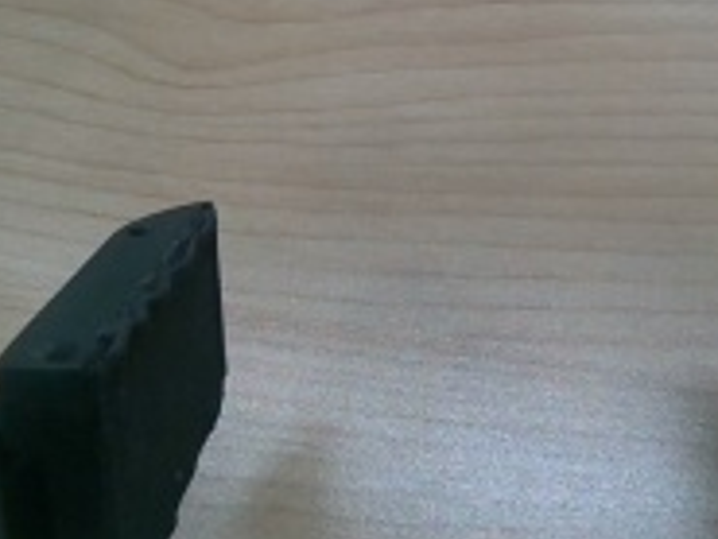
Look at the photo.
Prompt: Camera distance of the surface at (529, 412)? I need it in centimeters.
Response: ~11.6 centimeters.

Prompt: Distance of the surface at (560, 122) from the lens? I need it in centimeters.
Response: ~14.2 centimeters.

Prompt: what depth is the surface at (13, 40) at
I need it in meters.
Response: ~0.176 meters.

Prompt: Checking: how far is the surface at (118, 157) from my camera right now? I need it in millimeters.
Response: ~153 millimeters.

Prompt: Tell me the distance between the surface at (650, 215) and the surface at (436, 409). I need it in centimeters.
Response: ~4.6 centimeters.

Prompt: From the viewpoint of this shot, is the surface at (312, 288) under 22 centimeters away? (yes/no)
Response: Yes.

